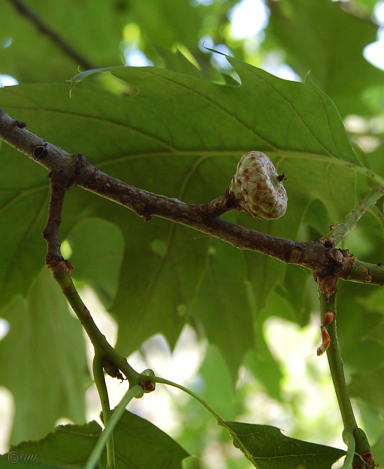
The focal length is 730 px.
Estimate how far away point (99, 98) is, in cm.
15.1
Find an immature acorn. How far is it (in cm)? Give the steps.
Location: (259, 187)
Opposite edges: (245, 155), (273, 219)
Span in the image = sqrt((273 - 245)**2 + (219 - 155)**2) = 70 px
Real span ~ 1.2 cm
Distance = focal length * real span / span in the image = 730 * 1.2 / 70 = 12.5 cm
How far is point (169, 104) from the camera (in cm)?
15.0
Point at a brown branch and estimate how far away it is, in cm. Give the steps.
Location: (55, 225)
Opposite edges: (53, 273), (55, 177)
Span in the image = sqrt((55 - 53)**2 + (273 - 177)**2) = 96 px
Real span ~ 1.7 cm
Distance = focal length * real span / span in the image = 730 * 1.7 / 96 = 12.9 cm
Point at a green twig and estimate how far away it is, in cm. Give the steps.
Location: (338, 374)
Opposite edges: (326, 293), (349, 467)
Span in the image = sqrt((349 - 326)**2 + (467 - 293)**2) = 176 px
Real span ~ 3.1 cm
Distance = focal length * real span / span in the image = 730 * 3.1 / 176 = 12.9 cm
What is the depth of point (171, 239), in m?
0.166
